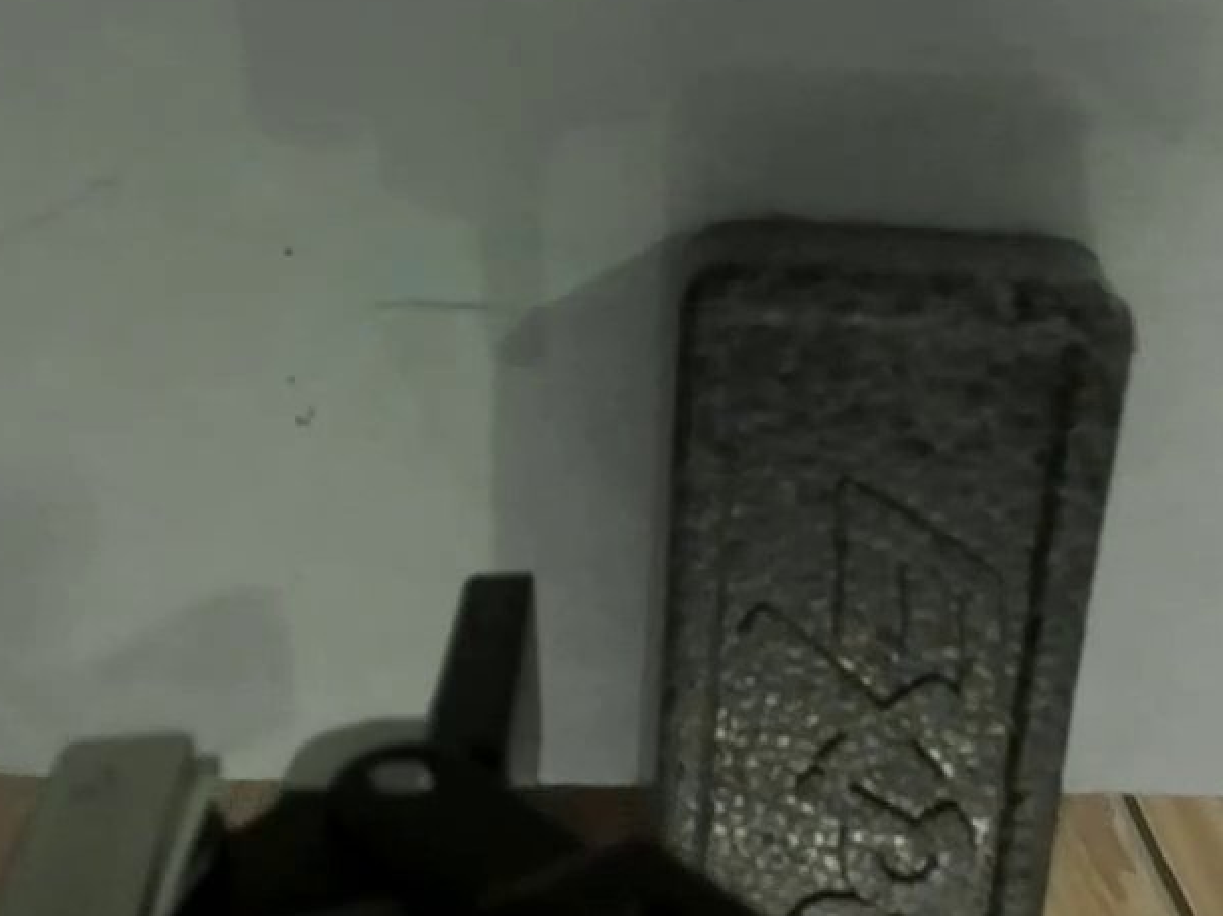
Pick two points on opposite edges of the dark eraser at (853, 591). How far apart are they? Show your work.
Physical size ≈ 5.3 cm
Edge pixels: (660, 578), (1089, 608)
Size in pixels = √((1089 - 660)² + (608 - 578)²) = 430 px
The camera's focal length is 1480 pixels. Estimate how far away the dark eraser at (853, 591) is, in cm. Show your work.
Distance from the camera = focal length · physical size / size in pixels = 1480 · 5.3 / 430 = 18.2 cm
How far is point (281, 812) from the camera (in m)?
0.116
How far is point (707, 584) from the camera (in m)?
0.185
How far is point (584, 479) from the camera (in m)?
0.201
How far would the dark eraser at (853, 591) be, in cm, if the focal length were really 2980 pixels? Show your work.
Distance from the camera = focal length · physical size / size in pixels = 2980 · 5.3 / 430 = 36.7 cm
